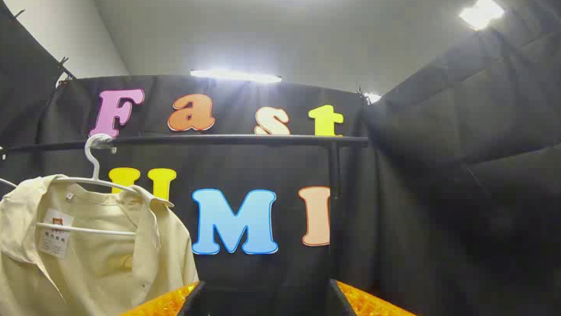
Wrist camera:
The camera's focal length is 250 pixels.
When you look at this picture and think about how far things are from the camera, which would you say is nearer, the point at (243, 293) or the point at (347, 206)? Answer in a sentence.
The point at (243, 293) is closer to the camera.
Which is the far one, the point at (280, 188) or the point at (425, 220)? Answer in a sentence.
It's the point at (280, 188).
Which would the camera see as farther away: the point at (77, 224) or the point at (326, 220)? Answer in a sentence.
The point at (326, 220), it's more distant.
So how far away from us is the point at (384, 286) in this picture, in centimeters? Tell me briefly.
Around 89.0 cm.
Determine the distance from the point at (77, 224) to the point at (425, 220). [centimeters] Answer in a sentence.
My estimate is 103.9 cm.
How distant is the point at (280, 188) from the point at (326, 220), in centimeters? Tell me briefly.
About 25.8 cm, straight-line.
